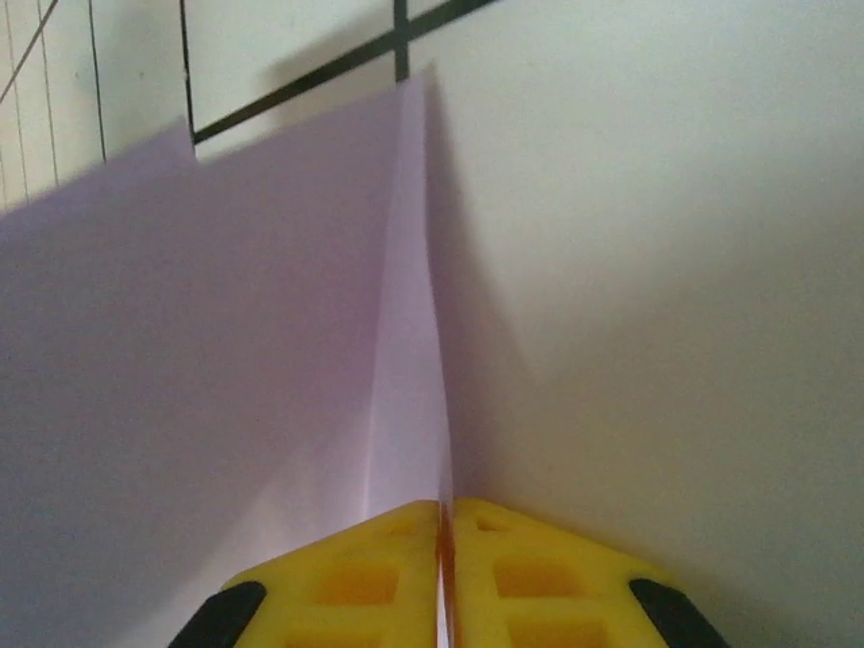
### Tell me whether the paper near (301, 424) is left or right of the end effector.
Left, no doubt.

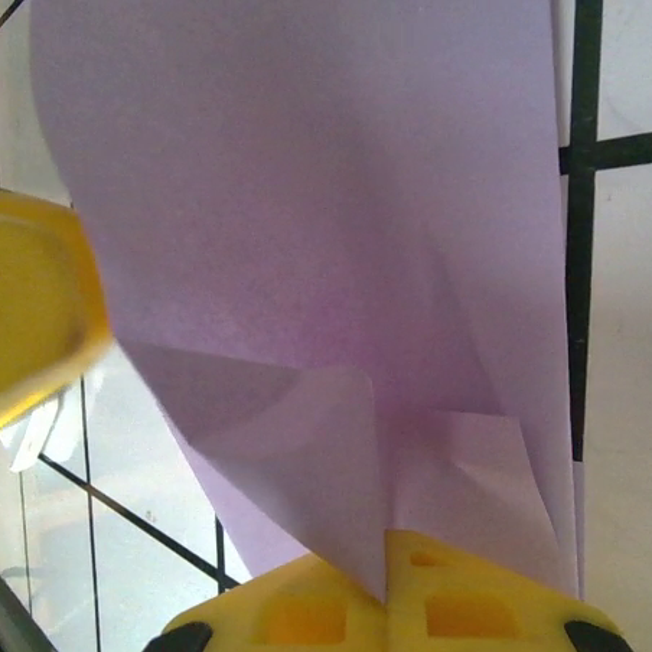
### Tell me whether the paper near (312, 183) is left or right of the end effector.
Left, no doubt.

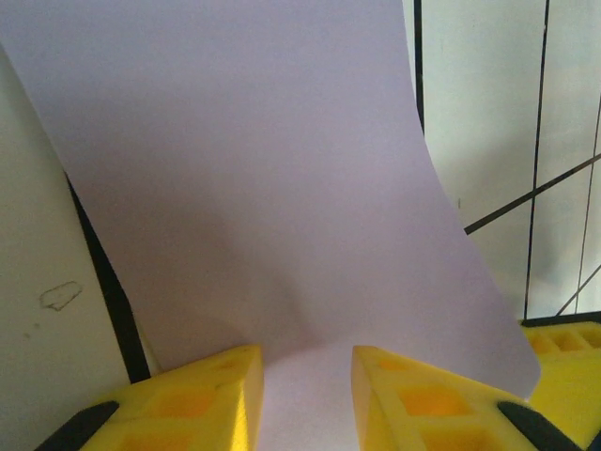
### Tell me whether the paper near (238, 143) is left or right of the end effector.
Left, no doubt.

